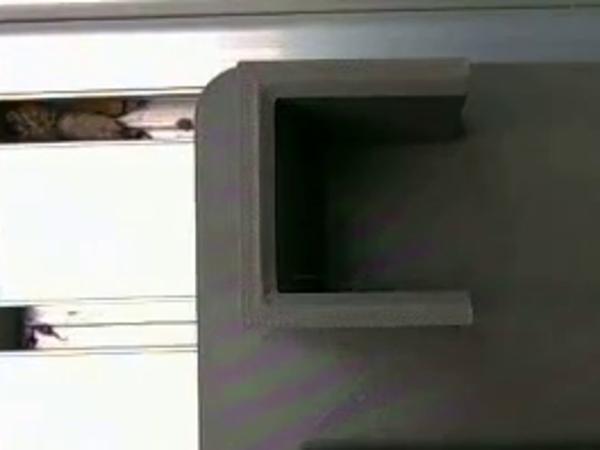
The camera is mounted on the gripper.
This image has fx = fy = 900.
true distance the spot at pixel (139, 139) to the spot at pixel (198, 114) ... 15 millimetres
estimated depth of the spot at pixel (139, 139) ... 180 millimetres
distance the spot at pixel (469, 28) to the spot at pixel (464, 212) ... 37 millimetres
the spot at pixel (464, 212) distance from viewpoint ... 165 millimetres
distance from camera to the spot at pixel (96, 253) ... 178 millimetres
